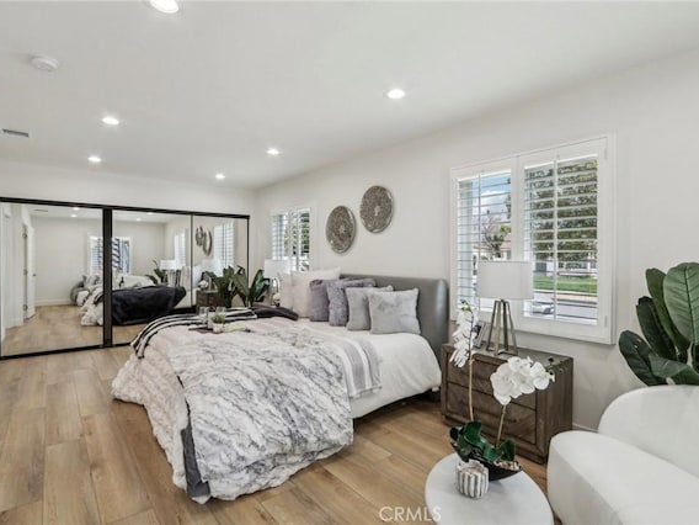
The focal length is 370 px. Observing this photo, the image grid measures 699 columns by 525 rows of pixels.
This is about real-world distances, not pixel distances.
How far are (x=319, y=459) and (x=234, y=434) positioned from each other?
66 cm

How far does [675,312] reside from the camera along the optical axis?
1893mm

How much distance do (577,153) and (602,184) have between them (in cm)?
29

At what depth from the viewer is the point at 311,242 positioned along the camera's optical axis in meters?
5.30

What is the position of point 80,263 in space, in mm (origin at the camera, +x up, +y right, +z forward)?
(-10, -3781, 5174)

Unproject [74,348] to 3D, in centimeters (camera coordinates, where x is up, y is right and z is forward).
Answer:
(-118, -379, 507)

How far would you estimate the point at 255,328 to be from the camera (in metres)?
3.36

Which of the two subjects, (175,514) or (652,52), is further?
(652,52)

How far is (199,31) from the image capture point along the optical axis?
2.01m

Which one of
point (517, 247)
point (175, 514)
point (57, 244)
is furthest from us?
point (57, 244)

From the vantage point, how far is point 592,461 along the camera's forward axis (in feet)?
5.38

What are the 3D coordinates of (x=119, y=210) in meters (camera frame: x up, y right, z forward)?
(0.75, -3.31, 5.32)

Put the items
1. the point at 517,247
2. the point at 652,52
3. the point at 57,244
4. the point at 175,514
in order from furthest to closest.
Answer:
the point at 57,244 → the point at 517,247 → the point at 652,52 → the point at 175,514

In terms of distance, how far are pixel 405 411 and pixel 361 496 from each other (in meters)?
1.25

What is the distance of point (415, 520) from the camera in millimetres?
1905

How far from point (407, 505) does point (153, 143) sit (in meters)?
4.02

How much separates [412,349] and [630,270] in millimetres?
1654

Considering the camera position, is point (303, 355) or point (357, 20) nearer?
point (357, 20)

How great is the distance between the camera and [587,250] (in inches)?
102

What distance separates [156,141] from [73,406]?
2634 millimetres

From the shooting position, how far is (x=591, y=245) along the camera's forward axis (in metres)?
2.59

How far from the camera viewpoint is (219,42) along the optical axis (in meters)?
2.11

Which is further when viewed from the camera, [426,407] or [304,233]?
[304,233]
